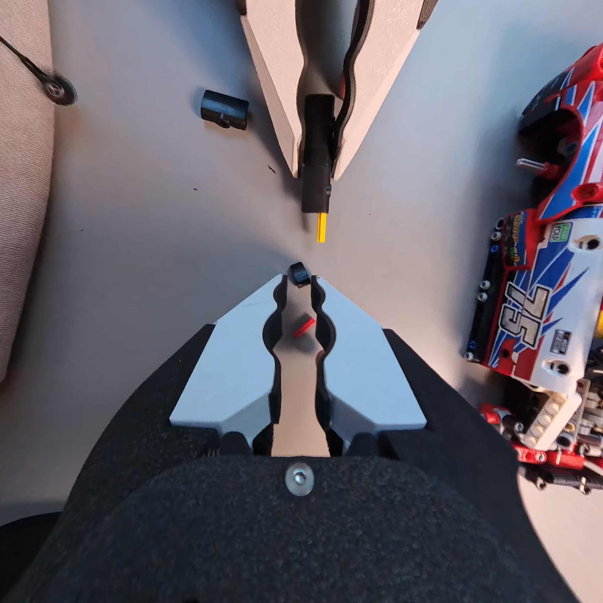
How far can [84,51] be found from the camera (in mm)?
135

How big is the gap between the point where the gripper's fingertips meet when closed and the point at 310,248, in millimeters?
19

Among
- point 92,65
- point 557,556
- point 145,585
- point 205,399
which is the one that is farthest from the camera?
point 557,556

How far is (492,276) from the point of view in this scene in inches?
6.41

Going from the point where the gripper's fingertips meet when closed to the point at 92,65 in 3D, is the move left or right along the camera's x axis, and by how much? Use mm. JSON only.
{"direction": "left", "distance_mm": 112}

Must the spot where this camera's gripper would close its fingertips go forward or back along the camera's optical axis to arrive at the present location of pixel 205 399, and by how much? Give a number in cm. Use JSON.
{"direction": "back", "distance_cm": 8.4}

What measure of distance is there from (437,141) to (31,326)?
10.37 inches

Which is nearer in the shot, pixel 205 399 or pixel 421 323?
pixel 205 399

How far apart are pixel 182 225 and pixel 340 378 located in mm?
127

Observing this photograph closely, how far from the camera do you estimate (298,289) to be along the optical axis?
0.514 ft

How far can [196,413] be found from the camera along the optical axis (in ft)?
0.214

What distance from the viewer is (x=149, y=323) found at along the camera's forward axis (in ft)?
0.485

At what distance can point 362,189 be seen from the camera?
6.19 inches

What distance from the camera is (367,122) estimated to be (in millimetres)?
122

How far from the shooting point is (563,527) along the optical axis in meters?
0.188

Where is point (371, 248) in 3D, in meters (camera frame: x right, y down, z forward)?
(0.044, -0.034, 0.160)

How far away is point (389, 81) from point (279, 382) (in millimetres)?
132

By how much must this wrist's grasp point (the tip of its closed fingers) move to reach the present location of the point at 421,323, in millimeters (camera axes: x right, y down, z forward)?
(79, 29, 14)

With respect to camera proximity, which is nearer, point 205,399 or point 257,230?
point 205,399

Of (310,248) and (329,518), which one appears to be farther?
(310,248)

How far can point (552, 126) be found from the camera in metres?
0.155

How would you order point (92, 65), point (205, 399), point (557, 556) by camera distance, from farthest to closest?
point (557, 556), point (92, 65), point (205, 399)

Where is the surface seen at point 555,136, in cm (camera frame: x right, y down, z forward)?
(16.1, -10.5, 16.0)

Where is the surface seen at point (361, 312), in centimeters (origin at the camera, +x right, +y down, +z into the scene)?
(2.4, 0.4, 10.4)

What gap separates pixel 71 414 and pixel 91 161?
0.469ft

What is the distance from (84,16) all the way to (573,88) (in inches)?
10.30

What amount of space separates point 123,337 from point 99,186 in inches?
3.35
